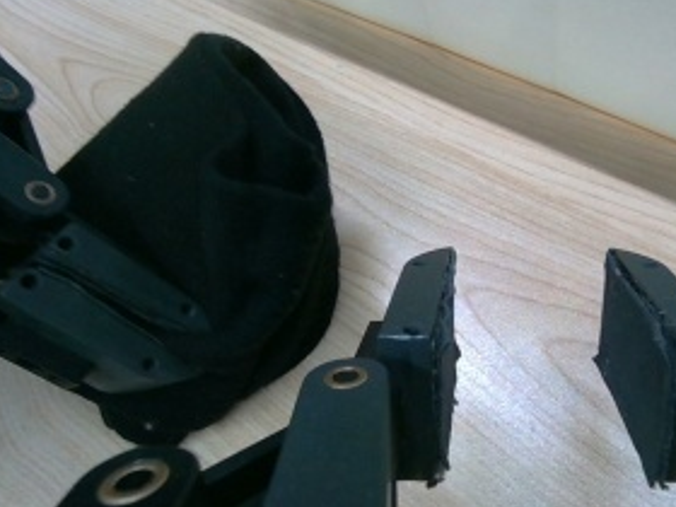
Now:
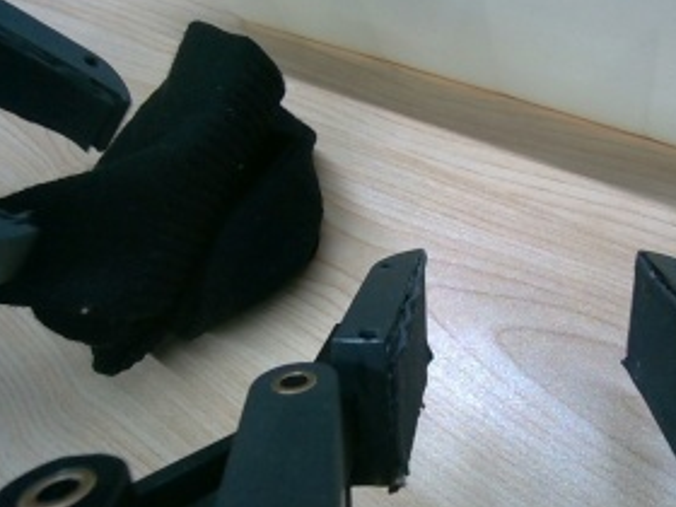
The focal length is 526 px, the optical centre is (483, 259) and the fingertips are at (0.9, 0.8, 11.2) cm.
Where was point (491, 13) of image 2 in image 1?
[564, 11]
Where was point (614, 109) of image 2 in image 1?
out of view
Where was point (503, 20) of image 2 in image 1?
[576, 20]
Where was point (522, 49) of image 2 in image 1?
[591, 51]
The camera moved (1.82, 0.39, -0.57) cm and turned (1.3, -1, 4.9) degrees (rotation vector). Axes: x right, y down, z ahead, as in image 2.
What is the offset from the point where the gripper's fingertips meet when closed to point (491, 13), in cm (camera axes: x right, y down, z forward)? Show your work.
In image 1: (564, 11)
Lens distortion: small
Without the rotation = (564, 11) rotated by (-1.3, 1, -4.9) degrees = (552, 19)
Disparity in x = 552 - 491 = 61 px
Pixels from centre = 552 - 483 = 69 px
Depth = (focal length · move right - pixels from centre · move ahead) / disparity = (526 · 1.82 - 69 · (-0.57)) / 61 = (957.32 - (-39.33)) / 61 = 996.65 / 61 = 16.3 cm
Right of the camera = (x - centre x) · depth / focal length = (491 - 483) · 16.3 / 526 = 0.2 cm
Down from the camera = (y - centre y) · depth / focal length = (13 - 259) · 16.3 / 526 = -7.6 cm
From the fingertips = (right, down, depth) - fingertips = (0.2, -7.6, 16.3) - (0.9, 0.8, 11.2) = (-0.7, -8.4, 5.1) cm
Between the fingers? no
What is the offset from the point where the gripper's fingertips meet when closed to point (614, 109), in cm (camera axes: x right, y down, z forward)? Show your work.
In image 1: out of view, so can't triangulate
Estimated depth ≈ 17.1 cm
Right of the camera = (x - centre x) · depth / focal length = (614 - 483) · 17.1 / 526 = 4.3 cm
Down from the camera = (y - centre y) · depth / focal length = (109 - 259) · 17.1 / 526 = -4.9 cm
From the fingertips = (right, down, depth) - fingertips = (4.3, -4.9, 17.1) - (0.9, 0.8, 11.2) = (3.4, -5.7, 5.9) cm
Between the fingers? no
